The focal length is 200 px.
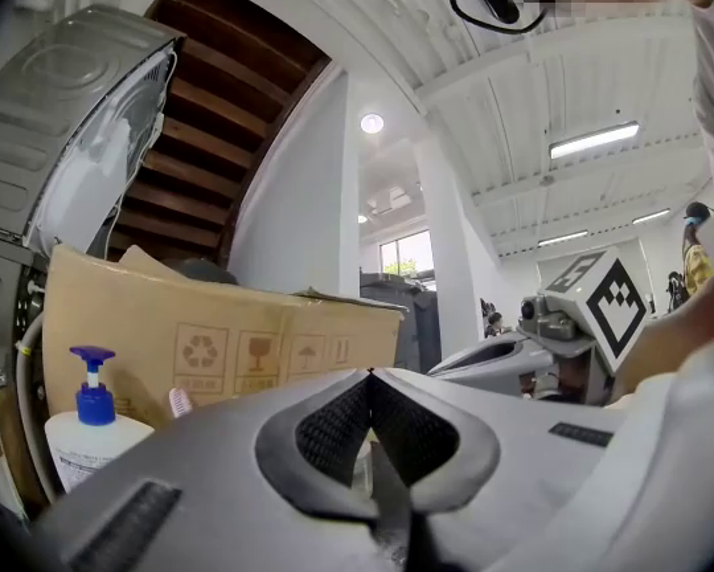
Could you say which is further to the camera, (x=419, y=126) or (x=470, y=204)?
(x=470, y=204)

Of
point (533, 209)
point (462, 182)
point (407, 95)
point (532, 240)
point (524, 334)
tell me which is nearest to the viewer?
point (524, 334)

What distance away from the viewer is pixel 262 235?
4.460ft

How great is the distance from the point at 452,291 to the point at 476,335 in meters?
0.310

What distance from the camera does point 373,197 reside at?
2.864 meters

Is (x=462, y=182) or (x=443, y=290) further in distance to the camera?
(x=462, y=182)

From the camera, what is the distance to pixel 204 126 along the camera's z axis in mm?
1048

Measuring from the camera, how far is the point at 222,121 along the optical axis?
104.2cm

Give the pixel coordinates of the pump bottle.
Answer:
(83,437)

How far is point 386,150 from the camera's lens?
192.3cm

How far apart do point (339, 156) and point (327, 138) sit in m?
0.273

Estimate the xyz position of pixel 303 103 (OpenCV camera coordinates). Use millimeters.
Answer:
(-512, -1622, 1353)

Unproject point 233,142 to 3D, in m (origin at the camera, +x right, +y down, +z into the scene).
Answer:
(-1.047, -1.156, 1.265)

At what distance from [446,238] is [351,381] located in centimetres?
139.2

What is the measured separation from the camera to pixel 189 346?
0.159m

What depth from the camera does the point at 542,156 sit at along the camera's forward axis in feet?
4.752

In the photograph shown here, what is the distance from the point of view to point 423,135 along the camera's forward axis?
1485 mm

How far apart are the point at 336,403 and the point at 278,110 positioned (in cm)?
186.9
